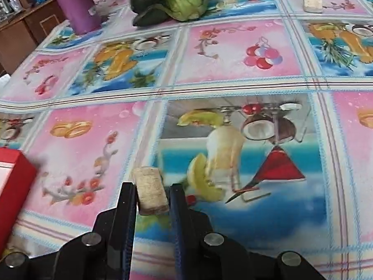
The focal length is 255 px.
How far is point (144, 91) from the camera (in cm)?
25.5
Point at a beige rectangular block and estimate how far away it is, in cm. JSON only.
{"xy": [150, 190], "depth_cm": 11.9}
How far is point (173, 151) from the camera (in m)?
0.191
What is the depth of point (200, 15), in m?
0.348
